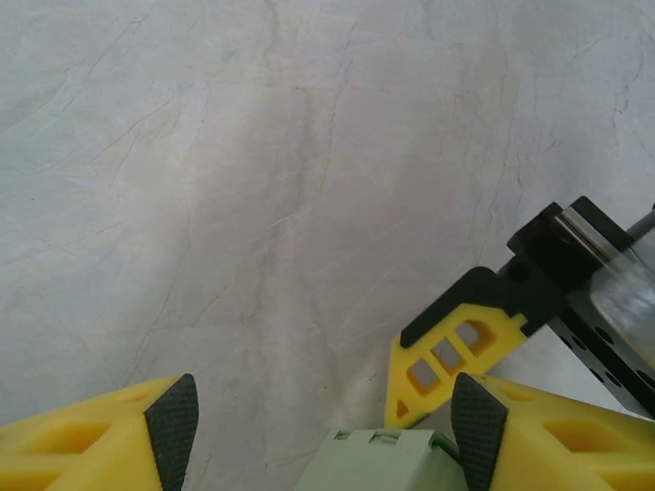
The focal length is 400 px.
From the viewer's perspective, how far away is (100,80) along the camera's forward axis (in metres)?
0.23

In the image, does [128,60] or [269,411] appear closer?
[269,411]

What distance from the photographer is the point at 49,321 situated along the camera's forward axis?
172 mm

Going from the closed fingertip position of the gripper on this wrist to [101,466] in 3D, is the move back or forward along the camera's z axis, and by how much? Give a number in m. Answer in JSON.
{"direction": "back", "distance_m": 0.037}

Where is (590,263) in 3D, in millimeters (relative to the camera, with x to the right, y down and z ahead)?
(81, 5, 121)

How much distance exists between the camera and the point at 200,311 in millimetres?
186

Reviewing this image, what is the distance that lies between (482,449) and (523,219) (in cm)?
19.9

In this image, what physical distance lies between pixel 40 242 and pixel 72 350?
0.05 metres

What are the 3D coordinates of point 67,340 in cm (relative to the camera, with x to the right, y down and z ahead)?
(-10.9, 4.0, 17.0)

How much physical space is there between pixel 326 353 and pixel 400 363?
5.8 cm

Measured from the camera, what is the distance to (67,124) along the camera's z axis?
0.699 feet

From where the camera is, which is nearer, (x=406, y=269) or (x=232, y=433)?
(x=232, y=433)

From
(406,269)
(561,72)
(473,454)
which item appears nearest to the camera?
(473,454)

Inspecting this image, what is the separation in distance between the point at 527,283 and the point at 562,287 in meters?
0.01

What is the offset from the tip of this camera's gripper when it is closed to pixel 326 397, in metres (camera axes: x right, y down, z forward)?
(0.002, 0.033, 0.088)

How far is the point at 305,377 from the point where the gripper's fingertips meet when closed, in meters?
0.09

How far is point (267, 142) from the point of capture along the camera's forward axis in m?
0.23

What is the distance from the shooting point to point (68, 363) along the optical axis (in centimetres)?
16.7

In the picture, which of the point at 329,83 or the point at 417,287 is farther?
the point at 329,83

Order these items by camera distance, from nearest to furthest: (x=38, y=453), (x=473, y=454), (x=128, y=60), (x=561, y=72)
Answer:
1. (x=38, y=453)
2. (x=473, y=454)
3. (x=128, y=60)
4. (x=561, y=72)

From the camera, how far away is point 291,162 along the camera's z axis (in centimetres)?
23.0

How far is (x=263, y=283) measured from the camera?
0.20m

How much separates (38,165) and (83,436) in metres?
0.18

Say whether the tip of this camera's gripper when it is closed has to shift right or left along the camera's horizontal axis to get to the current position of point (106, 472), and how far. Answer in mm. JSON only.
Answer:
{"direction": "left", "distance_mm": 31}

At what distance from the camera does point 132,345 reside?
175mm

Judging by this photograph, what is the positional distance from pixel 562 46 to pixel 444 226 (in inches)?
8.81

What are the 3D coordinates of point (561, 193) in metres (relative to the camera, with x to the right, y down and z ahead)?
(0.156, -0.035, 0.260)
